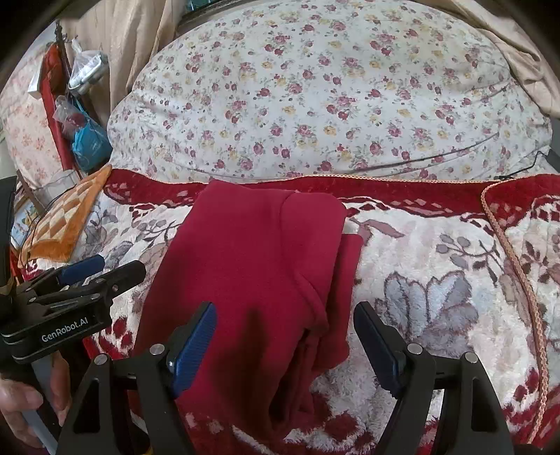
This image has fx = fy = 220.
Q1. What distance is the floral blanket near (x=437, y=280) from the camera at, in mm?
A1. Looks like 198 mm.

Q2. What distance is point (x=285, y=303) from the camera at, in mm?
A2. Looks like 146 mm.

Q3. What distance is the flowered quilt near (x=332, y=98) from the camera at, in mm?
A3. Looks like 385 mm.

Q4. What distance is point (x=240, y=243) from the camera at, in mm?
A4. Looks like 198 mm.

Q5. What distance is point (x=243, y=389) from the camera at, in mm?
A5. Looks like 118 mm.

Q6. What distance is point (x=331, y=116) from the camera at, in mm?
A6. Looks like 393 mm.

